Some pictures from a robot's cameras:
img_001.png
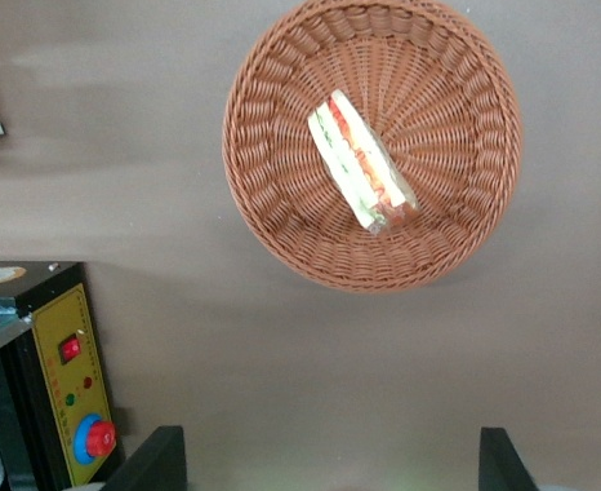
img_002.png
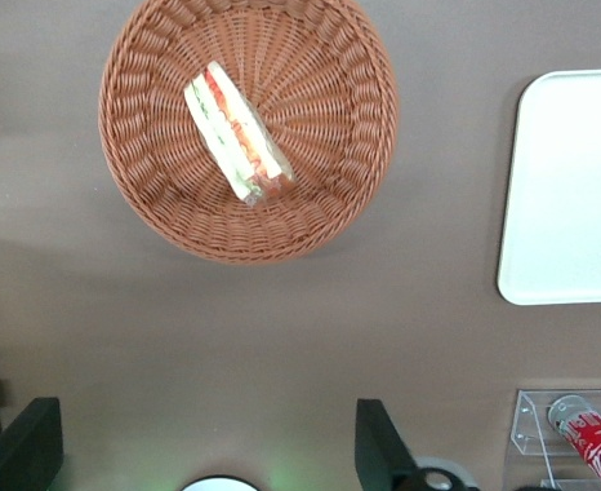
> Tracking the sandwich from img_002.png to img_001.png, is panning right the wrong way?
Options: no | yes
no
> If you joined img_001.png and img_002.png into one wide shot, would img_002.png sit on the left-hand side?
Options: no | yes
no
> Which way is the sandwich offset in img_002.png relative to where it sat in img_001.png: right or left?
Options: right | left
left
